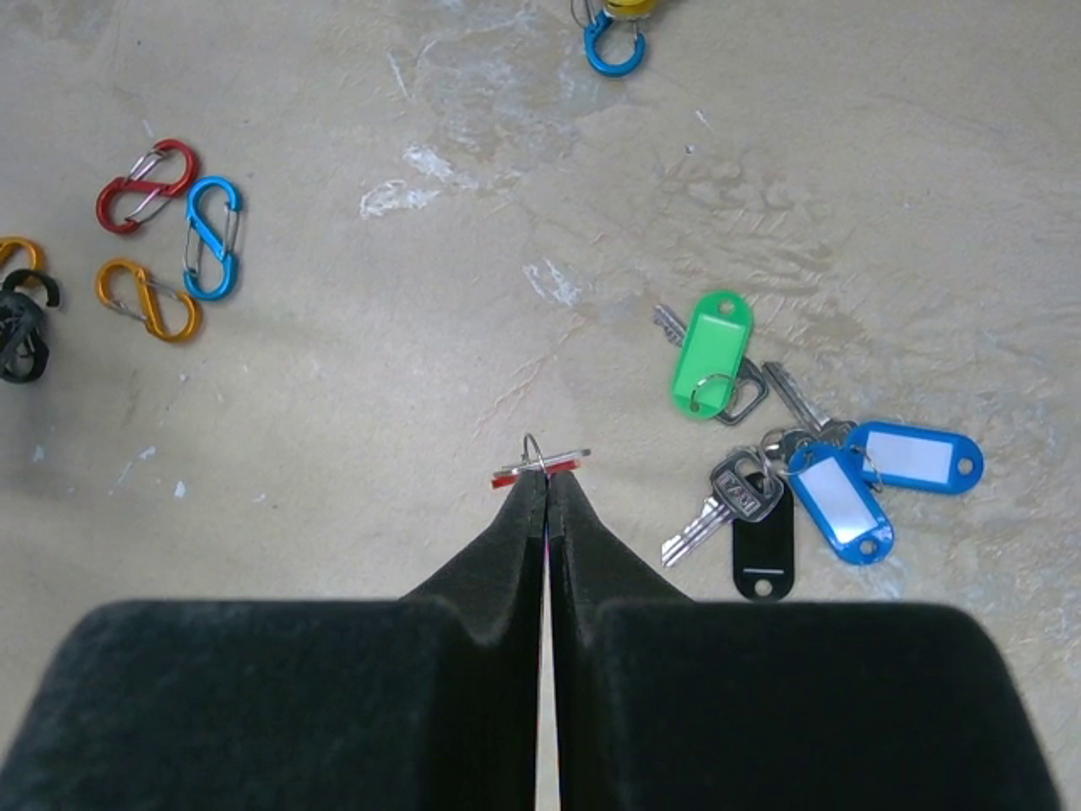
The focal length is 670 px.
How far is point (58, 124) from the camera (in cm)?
29.1
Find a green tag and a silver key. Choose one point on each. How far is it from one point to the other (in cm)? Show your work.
Green tag: at (722, 320), depth ~ 24.6 cm
Silver key: at (828, 429), depth ~ 24.2 cm
Gap across the image ~ 5.6 cm
Depth gap = 24.6 - 24.2 = 0.4 cm
Distance = sqrt(gap across the image**2 + depth gap**2) = sqrt(5.6**2 + 0.4**2) = 5.6 cm
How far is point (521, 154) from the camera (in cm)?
26.1
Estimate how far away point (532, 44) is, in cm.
26.0
